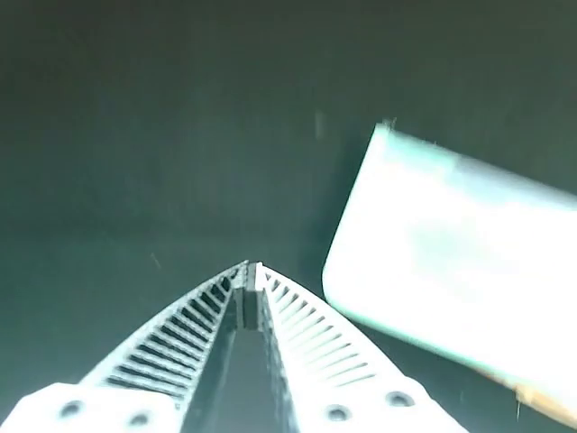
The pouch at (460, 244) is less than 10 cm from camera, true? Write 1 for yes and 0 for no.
0
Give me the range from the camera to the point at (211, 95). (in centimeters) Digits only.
36.5
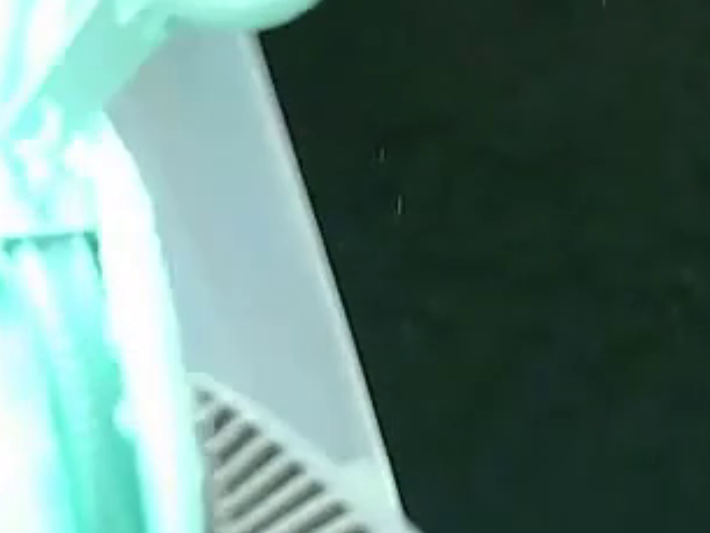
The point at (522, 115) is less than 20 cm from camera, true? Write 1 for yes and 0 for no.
0
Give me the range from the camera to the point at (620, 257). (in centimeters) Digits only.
29.4
